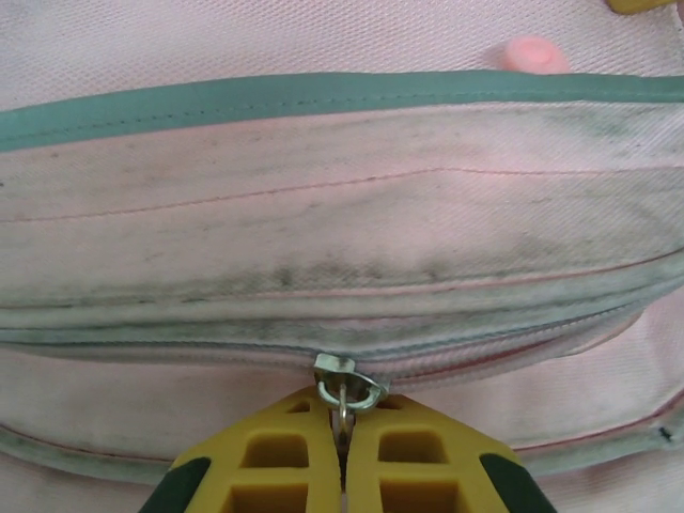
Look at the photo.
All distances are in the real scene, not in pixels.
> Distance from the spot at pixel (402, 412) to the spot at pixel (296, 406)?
2.0 cm
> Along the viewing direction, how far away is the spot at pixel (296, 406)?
8.1 cm
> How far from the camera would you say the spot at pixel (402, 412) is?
7.7 cm
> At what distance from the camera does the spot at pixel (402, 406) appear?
7.9 cm
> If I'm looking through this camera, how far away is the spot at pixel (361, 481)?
5.8 cm
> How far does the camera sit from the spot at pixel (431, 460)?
7.2 cm
